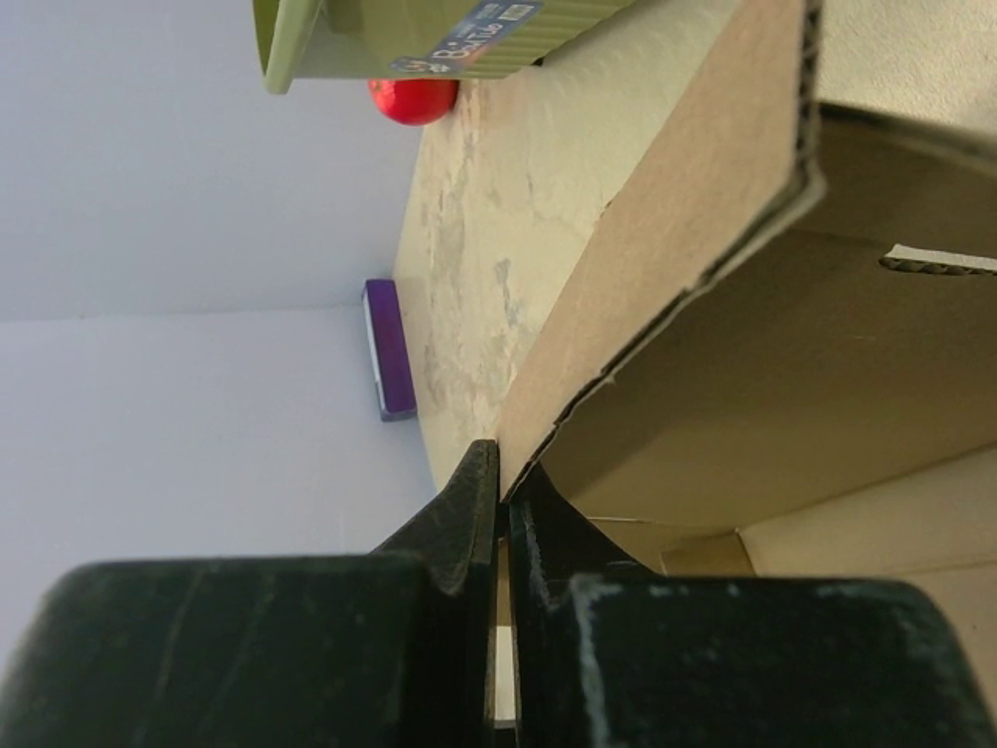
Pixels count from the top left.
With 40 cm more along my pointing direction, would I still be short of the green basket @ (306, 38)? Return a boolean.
false
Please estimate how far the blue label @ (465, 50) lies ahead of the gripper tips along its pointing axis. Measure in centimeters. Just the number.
24.5
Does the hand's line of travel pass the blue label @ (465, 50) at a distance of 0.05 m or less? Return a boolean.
true
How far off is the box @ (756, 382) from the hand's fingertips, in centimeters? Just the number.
6.0
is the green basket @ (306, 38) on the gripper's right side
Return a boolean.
false
